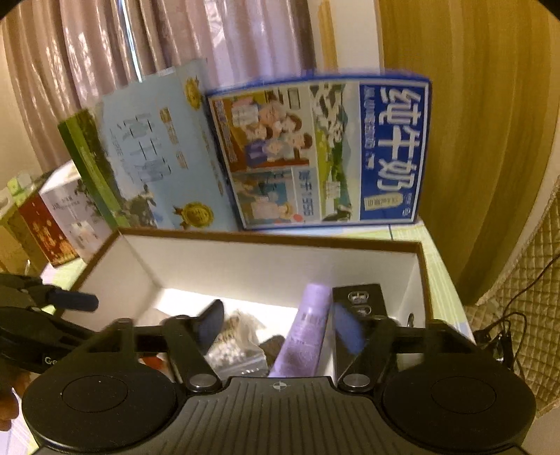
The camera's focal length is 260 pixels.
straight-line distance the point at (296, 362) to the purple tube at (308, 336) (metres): 0.03
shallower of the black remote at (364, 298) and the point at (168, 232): black remote at (364, 298)
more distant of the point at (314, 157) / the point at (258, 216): point at (258, 216)
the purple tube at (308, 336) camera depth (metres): 0.23
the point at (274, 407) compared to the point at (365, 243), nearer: point at (274, 407)
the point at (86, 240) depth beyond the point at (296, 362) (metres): 0.16
